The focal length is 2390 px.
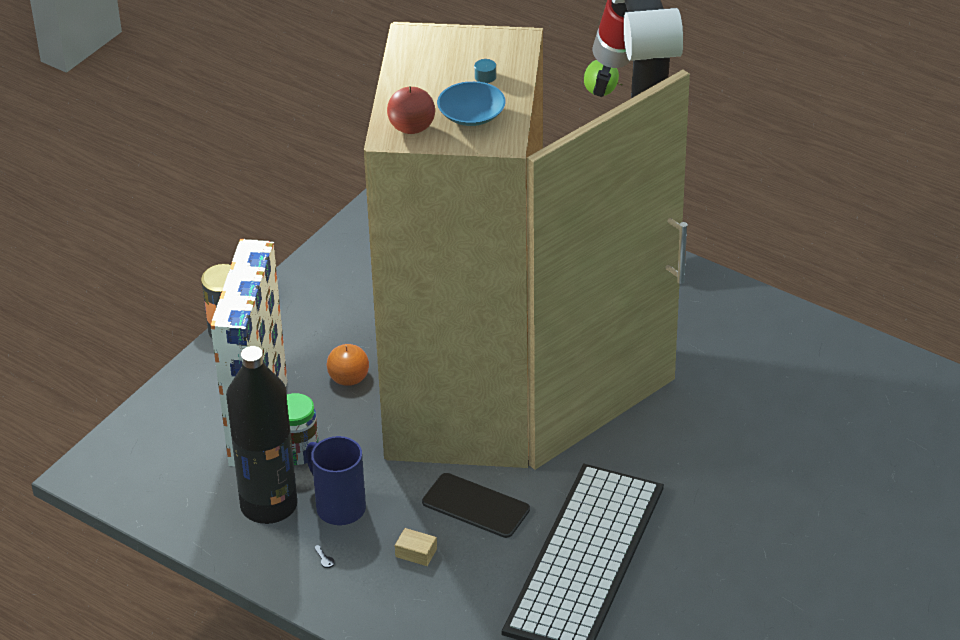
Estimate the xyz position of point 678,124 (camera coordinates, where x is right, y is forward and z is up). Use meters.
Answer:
(0.289, 3.470, 0.284)

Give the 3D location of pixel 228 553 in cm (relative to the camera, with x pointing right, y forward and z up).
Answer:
(-37.6, 357.1, -34.9)

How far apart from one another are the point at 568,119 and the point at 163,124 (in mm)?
952

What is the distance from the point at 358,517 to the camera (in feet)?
11.860

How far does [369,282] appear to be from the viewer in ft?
13.196

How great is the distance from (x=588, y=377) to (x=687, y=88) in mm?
491

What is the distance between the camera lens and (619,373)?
3.707 m

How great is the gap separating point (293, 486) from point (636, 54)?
2.734 ft

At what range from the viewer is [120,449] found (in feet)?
12.265

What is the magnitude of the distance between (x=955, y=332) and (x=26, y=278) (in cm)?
200.4

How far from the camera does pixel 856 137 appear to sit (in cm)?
552.8

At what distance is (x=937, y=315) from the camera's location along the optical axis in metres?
5.068

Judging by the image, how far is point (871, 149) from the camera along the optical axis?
5.494 meters

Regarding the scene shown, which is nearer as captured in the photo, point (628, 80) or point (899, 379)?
point (899, 379)

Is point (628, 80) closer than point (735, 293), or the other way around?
point (735, 293)

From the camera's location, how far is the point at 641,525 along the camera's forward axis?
11.739 ft

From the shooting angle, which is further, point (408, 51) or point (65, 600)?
point (65, 600)
